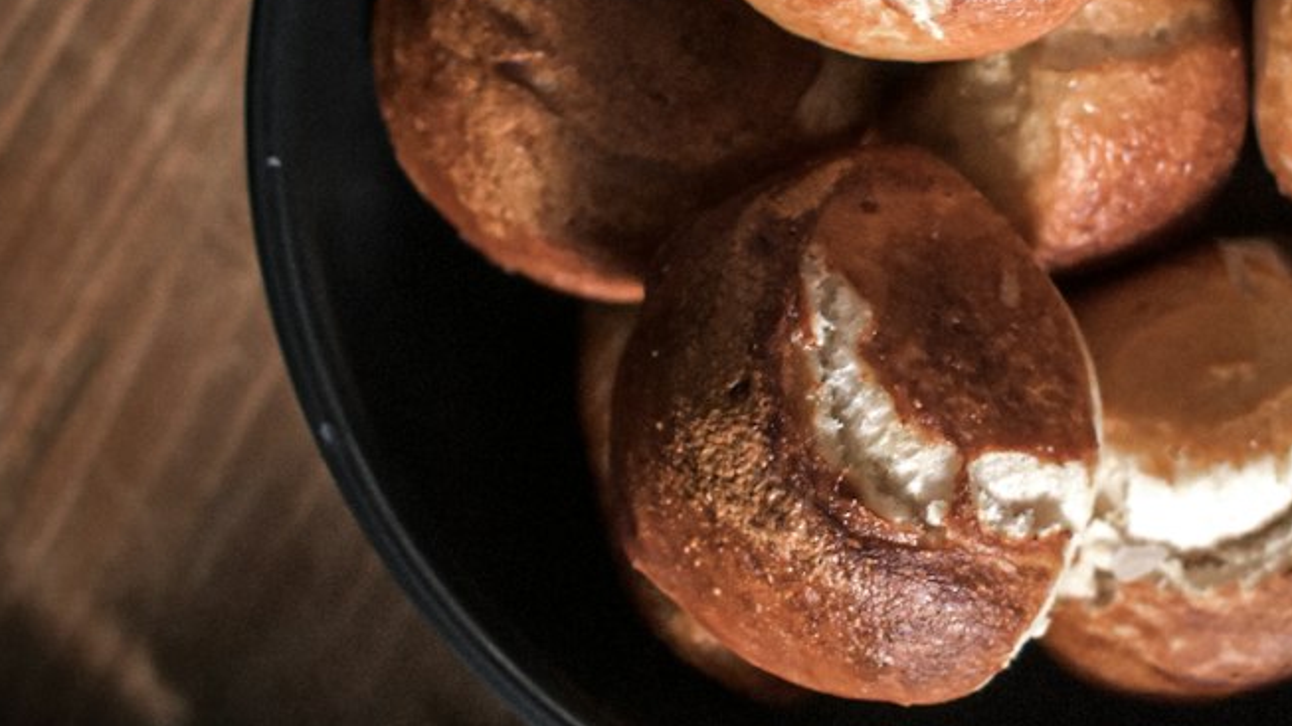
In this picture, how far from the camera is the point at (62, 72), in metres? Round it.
0.45m

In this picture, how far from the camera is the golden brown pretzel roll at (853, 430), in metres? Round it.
0.35m

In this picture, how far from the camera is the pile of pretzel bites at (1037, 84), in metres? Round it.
0.37m

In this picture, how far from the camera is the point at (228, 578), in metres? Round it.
0.45m

